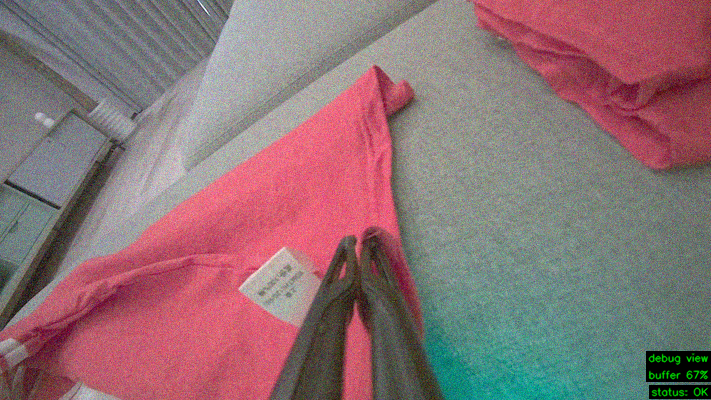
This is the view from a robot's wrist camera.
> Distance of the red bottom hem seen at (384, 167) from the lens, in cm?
14.6 cm
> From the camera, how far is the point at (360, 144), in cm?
16.1 cm
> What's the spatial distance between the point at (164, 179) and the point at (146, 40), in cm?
236.8 cm
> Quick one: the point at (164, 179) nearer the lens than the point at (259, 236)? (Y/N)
N
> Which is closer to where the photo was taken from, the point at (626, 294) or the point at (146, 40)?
the point at (626, 294)
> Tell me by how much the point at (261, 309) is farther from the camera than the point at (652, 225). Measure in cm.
4.4 cm
